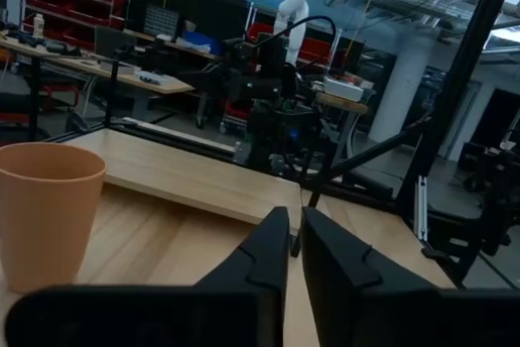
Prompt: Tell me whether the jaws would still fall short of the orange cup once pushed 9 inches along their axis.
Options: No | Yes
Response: No

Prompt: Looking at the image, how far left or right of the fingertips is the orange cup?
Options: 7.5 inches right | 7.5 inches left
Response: 7.5 inches left

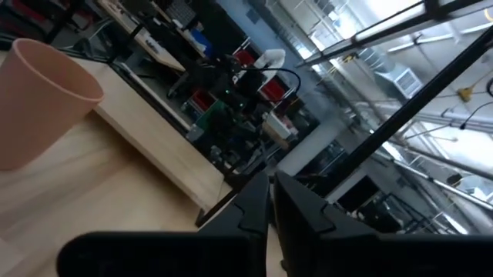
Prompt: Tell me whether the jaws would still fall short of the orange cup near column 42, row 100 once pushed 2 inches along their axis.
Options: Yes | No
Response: Yes

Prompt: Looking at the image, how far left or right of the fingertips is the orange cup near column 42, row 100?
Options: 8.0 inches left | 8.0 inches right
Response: 8.0 inches left

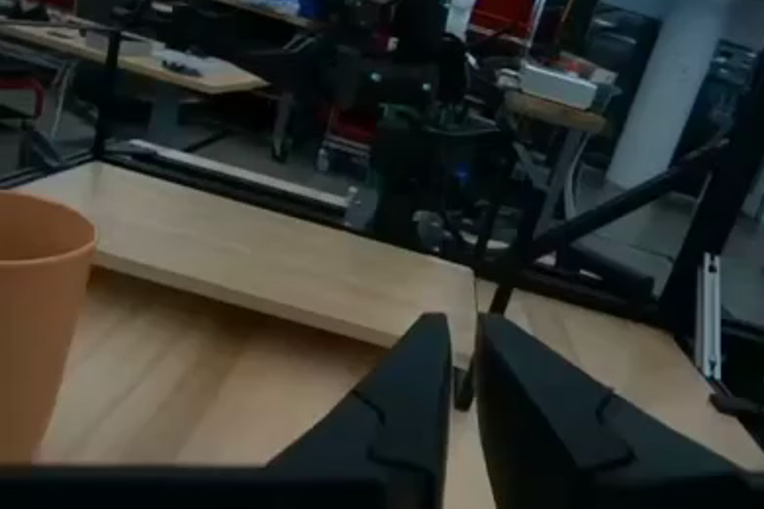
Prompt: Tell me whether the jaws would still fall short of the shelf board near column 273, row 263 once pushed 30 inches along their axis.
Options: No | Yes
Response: No

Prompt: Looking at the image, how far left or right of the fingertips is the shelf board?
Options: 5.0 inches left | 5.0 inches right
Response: 5.0 inches left

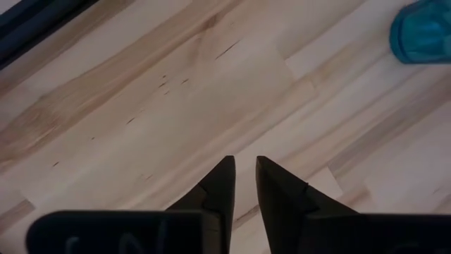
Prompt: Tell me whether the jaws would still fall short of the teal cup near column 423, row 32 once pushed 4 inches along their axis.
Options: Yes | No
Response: Yes

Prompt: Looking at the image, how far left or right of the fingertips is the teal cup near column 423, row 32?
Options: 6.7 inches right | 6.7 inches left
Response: 6.7 inches right

